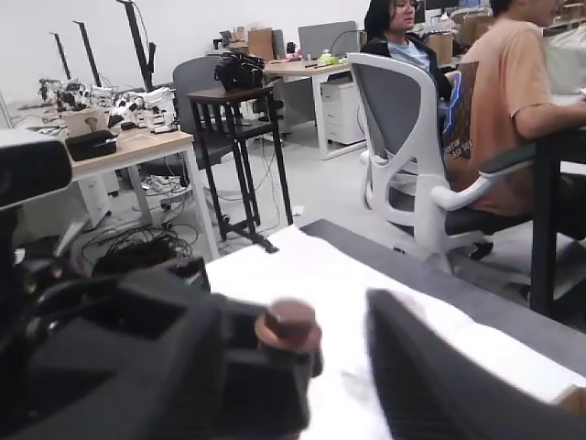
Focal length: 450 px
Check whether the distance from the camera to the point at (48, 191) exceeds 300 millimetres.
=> no
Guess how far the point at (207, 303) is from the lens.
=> 110 millimetres
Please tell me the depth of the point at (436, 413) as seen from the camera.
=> 76 millimetres
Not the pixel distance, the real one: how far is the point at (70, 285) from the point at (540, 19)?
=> 1628 millimetres
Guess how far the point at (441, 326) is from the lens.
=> 565 millimetres
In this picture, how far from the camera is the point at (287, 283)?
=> 712 millimetres
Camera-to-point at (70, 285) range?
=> 161 millimetres
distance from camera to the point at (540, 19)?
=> 1415 millimetres
